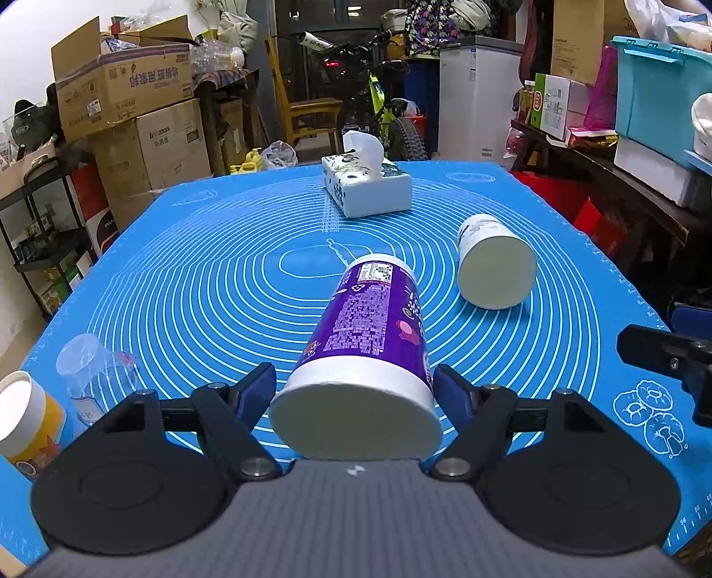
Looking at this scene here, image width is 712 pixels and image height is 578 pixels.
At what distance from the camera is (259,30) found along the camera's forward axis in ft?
4.91

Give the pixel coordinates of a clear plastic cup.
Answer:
(93, 369)

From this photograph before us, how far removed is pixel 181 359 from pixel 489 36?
2.35m

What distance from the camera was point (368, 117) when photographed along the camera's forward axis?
4.577 ft

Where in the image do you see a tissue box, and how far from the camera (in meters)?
[366,187], 0.383 meters

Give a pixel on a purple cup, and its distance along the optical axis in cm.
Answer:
(369, 337), 13.0 cm

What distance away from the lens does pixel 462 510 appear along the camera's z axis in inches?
1.83

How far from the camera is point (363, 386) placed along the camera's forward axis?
10.5 cm

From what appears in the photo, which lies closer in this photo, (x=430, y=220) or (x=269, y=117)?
(x=430, y=220)

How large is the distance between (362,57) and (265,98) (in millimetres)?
851

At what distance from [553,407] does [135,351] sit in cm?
29.4

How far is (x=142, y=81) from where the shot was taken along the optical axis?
27.64 inches

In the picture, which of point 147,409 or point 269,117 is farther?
point 269,117

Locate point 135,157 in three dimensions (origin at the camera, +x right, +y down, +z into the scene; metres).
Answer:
(-0.676, -0.413, 0.793)

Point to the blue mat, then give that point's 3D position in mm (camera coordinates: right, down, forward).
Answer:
[177, 276], at (-194, -17, 325)

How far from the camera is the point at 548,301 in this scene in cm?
27.1

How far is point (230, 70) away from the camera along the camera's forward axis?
1.20 m

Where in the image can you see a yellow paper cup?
[26,422]

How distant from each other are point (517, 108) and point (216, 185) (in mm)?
1239

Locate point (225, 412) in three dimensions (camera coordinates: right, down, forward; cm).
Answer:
(-3.5, 3.3, 8.1)

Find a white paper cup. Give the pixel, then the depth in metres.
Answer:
[494,266], 0.243 metres

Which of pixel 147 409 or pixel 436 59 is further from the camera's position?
pixel 436 59

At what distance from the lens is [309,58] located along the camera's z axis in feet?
7.82
